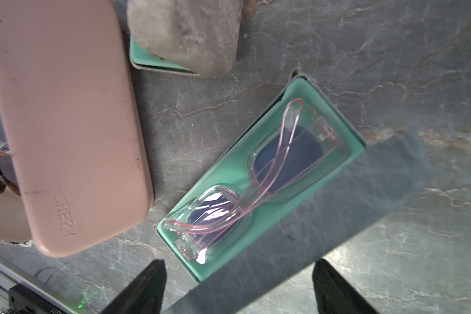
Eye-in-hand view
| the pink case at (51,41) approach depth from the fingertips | 4.9 centimetres. |
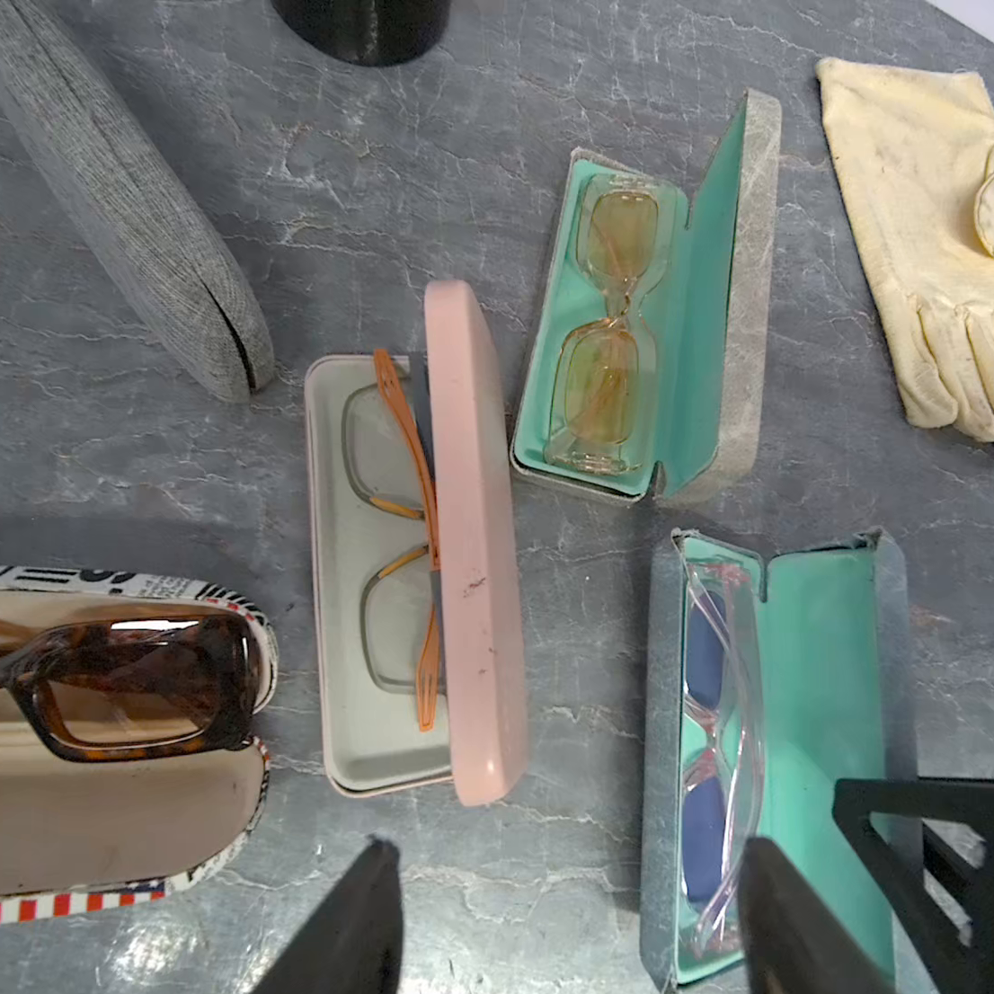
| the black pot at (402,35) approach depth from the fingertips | 29.6 centimetres. |
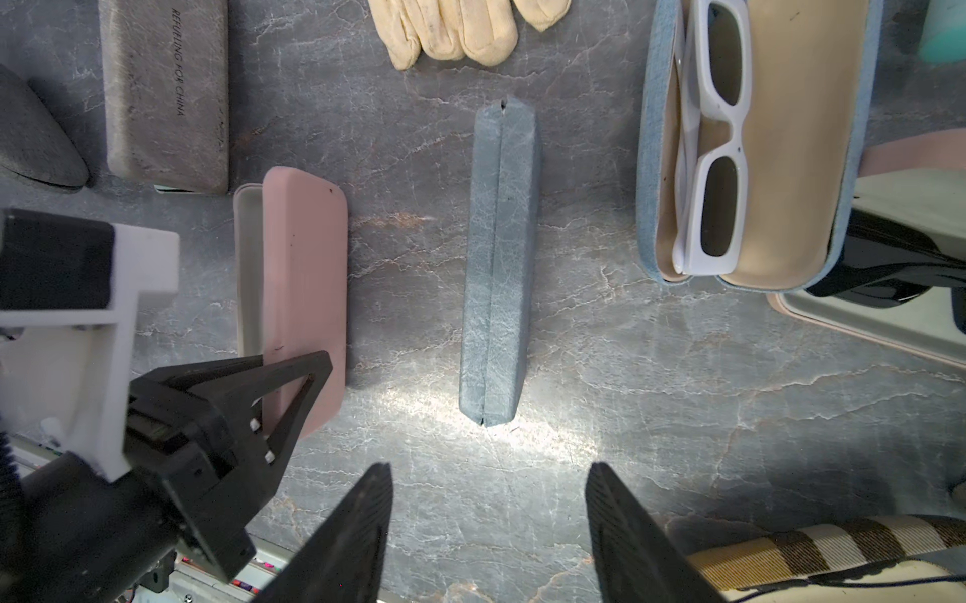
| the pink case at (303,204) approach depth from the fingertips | 14.8 centimetres. |
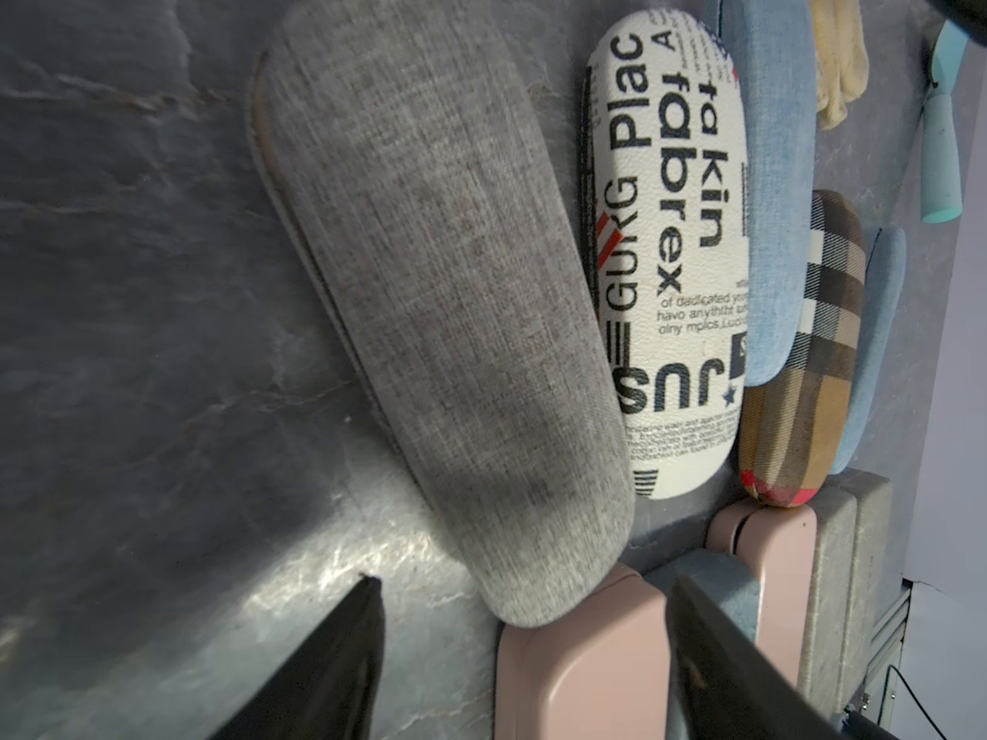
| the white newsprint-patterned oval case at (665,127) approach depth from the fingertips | 8.1 centimetres. |
